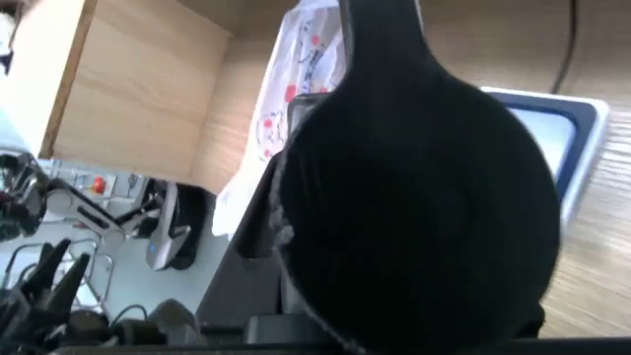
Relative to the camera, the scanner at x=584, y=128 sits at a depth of 27.8 cm.
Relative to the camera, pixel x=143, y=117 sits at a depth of 61.6 cm.
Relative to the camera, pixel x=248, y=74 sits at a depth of 63.8 cm.
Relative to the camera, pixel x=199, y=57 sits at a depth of 65.0 cm.
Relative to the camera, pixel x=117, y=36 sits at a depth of 55.0 cm.
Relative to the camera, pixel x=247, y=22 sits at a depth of 67.9 cm.
